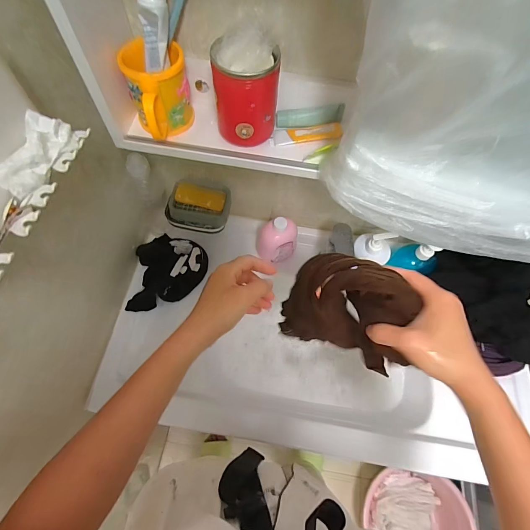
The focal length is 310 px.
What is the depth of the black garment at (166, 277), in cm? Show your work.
Edge pixels: (136, 255), (207, 255)
Physical span ≈ 16.1 cm
Apparent span = 207 - 136 = 71 px
Distance = focal length * physical span / apparent span = 310 * 16.1 / 71 = 70.3 cm
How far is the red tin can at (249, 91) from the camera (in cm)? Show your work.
Edge pixels: (273, 46), (265, 142)
Physical span ≈ 12.9 cm
Apparent span = sqrt((273 - 265)^2 + (142 - 46)^2) = 96 px
Distance = focal length * physical span / apparent span = 310 * 12.9 / 96 = 41.7 cm
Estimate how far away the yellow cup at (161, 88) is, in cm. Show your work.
Edge pixels: (139, 37), (177, 135)
Physical span ≈ 14.6 cm
Apparent span = sqrt((177 - 139)^2 + (135 - 37)^2) = 105 px
Distance = focal length * physical span / apparent span = 310 * 14.6 / 105 = 43.1 cm
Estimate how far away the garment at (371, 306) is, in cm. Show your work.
Edge pixels: (280, 310), (409, 363)
Physical span ≈ 18.2 cm
Apparent span = sqrt((409 - 280)^2 + (363 - 310)^2) = 139 px
Distance = focal length * physical span / apparent span = 310 * 18.2 / 139 = 40.6 cm
